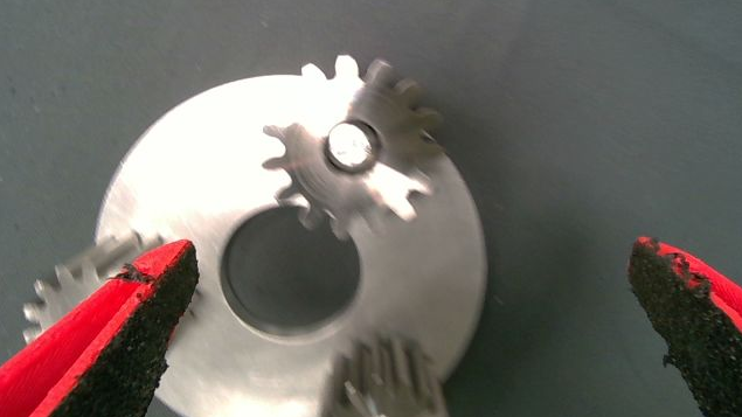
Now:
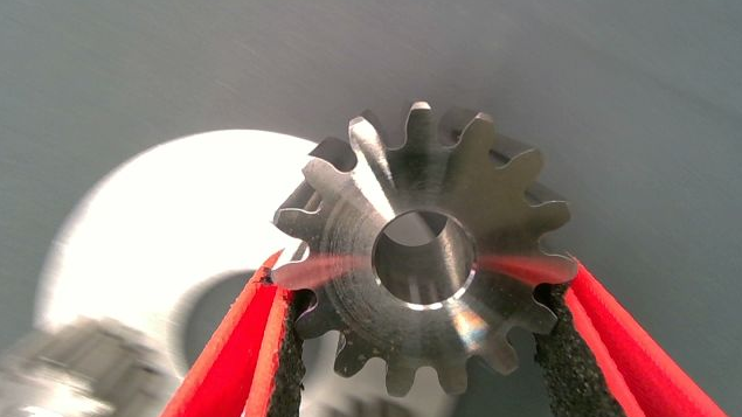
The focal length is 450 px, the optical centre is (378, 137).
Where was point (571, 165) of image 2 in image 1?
[598, 119]
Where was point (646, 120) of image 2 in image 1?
[673, 79]
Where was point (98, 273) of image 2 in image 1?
[141, 205]
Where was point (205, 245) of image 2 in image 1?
[245, 181]
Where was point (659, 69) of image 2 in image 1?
[689, 29]
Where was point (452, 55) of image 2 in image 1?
[490, 6]
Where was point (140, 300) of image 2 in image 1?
[181, 232]
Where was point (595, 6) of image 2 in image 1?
out of view
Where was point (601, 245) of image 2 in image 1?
[621, 197]
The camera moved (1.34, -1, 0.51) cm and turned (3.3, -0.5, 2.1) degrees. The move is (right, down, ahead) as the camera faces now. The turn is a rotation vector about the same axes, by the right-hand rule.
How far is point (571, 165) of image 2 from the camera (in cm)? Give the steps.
Match in image 1: (598, 119)
Lens distortion: small
Without the rotation = (598, 119) rotated by (-3.3, 0.5, -2.1) degrees = (602, 137)
Parallax in x = 602 - 571 = 31 px
Pixels from centre = 602 - 378 = 224 px
Depth = (focal length * move right - pixels from centre * move ahead) / parallax = (450 * 1.34 - 224 * 0.51) / 31 = (603 - 114.24) / 31 = 488.76 / 31 = 15.8 cm
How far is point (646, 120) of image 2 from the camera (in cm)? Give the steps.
Match in image 1: (673, 79)
Lens distortion: small
Without the rotation = (673, 79) rotated by (-3.3, 0.5, -2.1) degrees = (675, 94)
Parallax in x = 675 - 646 = 29 px
Pixels from centre = 675 - 378 = 297 px
Depth = (focal length * move right - pixels from centre * move ahead) / parallax = (450 * 1.34 - 297 * 0.51) / 29 = (603 - 151.47) / 29 = 451.53 / 29 = 15.6 cm
